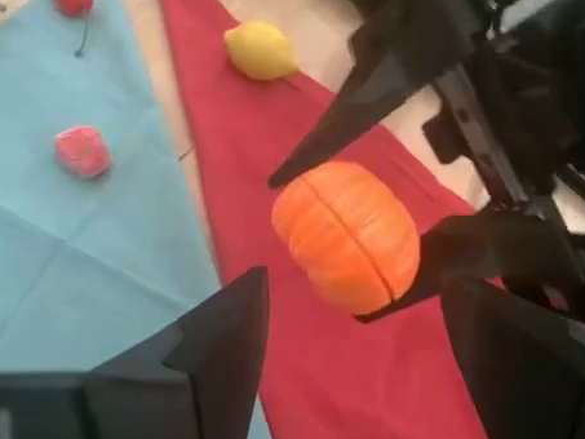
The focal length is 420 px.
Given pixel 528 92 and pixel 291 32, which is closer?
pixel 528 92

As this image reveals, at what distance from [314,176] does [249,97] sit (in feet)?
0.724

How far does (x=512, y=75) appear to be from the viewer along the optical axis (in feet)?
0.505

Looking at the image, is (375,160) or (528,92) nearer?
(528,92)

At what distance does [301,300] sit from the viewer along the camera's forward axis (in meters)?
0.296

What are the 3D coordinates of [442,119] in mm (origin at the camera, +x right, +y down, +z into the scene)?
(68, -46, 188)

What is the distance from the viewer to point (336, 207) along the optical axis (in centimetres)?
12.8

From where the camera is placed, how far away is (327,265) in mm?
130

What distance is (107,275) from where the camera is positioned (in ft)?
0.819

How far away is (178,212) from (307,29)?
232mm

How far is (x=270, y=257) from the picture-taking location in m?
0.297

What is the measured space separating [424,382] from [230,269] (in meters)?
0.170

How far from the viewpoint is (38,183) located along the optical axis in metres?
0.251

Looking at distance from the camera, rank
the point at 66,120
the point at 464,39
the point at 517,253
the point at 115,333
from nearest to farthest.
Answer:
the point at 464,39
the point at 517,253
the point at 115,333
the point at 66,120

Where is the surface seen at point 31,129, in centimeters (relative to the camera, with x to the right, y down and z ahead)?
(-15.9, -5.5, 25.9)

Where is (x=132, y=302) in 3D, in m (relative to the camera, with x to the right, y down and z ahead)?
(-0.094, 0.049, 0.250)

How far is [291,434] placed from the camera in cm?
26.2

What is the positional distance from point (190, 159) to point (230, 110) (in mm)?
53

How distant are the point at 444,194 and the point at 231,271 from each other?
0.224 metres

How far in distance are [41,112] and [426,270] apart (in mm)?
249

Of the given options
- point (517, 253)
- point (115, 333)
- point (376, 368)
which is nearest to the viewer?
point (517, 253)

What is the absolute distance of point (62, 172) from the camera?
0.258 metres

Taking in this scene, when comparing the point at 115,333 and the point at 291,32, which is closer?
the point at 115,333
